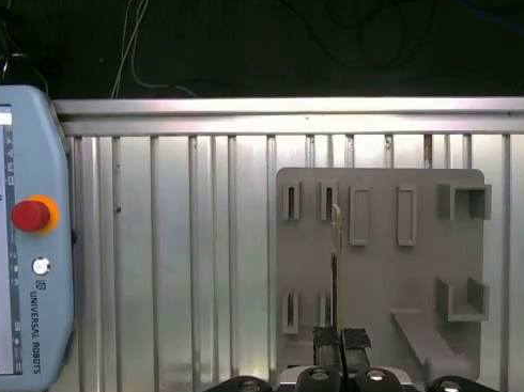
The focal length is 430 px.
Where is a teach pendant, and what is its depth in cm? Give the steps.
Pixel: (14, 273)
Endpoints: (22, 85), (22, 391)
Size in the image = 391 − 85 = 306 px
Actual size ≈ 29.3 cm
Depth = focal length × actual size ÷ size in the image = 430 × 29.3 ÷ 306 = 41.2 cm
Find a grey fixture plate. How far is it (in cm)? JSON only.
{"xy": [383, 273], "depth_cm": 42.4}
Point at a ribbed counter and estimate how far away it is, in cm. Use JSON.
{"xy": [185, 240], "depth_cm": 43.4}
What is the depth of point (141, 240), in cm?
43.4
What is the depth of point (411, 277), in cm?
42.4
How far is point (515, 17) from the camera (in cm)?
125.0
